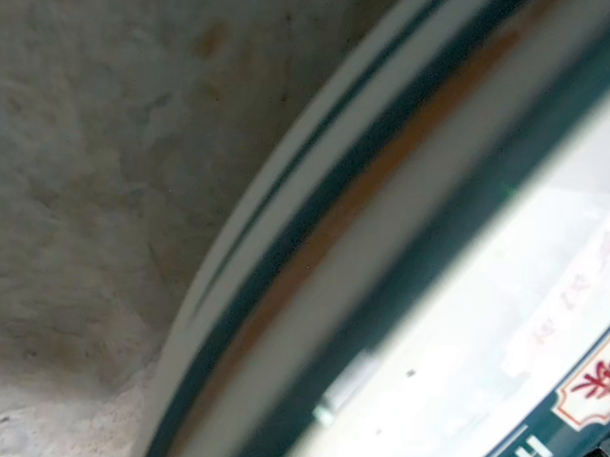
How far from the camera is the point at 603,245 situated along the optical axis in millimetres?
142

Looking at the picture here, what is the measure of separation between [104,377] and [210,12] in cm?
7.2

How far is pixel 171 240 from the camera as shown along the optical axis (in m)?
0.083

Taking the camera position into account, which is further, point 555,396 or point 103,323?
point 555,396

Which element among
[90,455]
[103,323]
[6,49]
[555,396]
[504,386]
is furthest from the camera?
[555,396]

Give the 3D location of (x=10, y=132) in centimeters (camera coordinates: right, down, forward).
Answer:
(-4.0, -1.2, 5.7)

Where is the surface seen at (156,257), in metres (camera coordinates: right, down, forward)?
(-0.028, 0.005, 0.083)

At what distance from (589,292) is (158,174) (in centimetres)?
13.3

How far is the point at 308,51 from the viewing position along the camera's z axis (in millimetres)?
77

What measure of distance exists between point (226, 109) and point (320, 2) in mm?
20

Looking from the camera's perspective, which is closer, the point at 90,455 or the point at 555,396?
the point at 90,455

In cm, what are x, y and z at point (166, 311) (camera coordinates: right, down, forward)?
(-2.9, 1.6, 9.3)

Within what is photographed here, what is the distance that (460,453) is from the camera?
172 millimetres

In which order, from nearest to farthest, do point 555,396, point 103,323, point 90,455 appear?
point 103,323 < point 90,455 < point 555,396

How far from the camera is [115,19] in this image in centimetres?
5.8

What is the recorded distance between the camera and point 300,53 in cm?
7.7

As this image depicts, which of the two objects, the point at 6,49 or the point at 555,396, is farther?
the point at 555,396

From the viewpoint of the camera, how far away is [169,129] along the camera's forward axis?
0.232 feet

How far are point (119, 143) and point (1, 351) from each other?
0.144 feet

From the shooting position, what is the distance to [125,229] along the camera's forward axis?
0.250ft

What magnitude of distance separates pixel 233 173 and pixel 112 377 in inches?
2.00

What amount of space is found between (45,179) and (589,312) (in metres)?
0.159

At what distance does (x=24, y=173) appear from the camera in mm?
61
